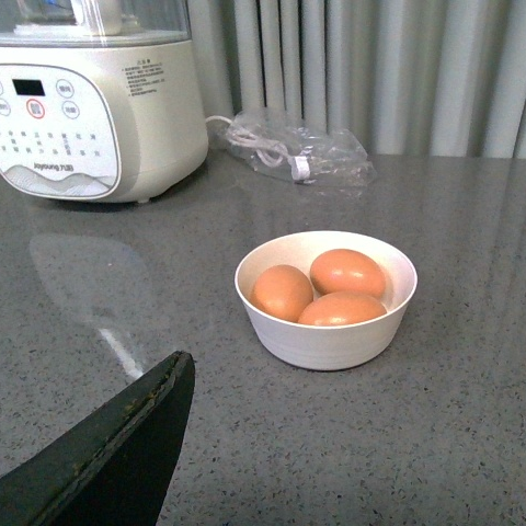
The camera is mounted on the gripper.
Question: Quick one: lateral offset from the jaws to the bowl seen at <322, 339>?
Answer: Left by 12 mm.

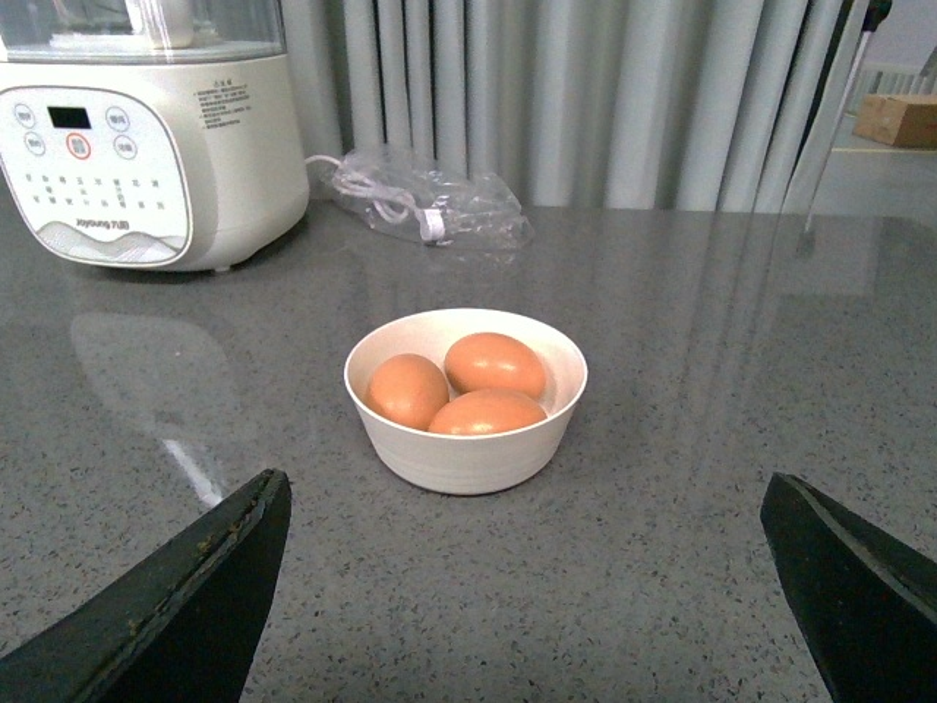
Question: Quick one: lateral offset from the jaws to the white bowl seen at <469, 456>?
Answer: Left by 9 mm.

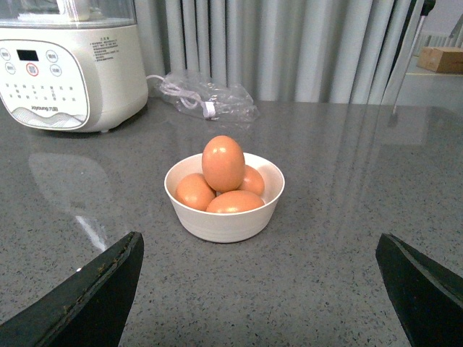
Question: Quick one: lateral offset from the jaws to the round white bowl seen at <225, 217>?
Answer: Left by 14 mm.

